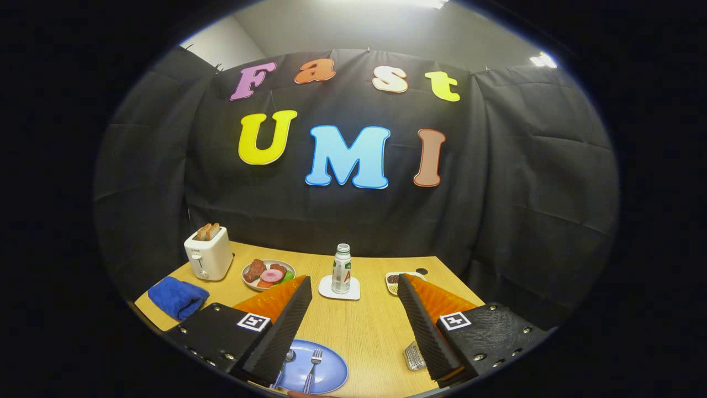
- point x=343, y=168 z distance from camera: 778mm
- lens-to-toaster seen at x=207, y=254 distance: 418mm
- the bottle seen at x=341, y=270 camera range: 525mm
